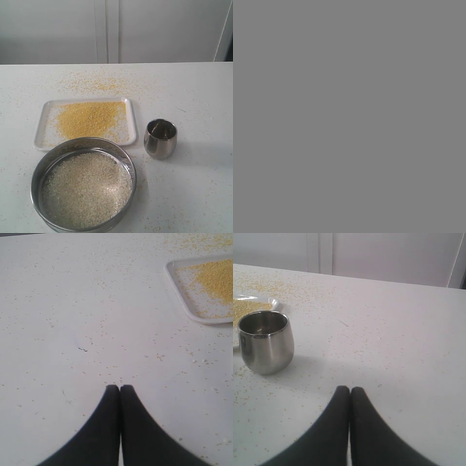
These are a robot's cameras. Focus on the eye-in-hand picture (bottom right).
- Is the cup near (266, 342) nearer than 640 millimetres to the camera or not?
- yes
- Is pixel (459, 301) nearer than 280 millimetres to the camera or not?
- no
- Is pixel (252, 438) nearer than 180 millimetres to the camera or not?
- no
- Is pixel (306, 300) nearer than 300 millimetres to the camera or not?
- no
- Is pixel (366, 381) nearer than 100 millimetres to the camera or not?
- no
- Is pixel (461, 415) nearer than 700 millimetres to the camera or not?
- yes
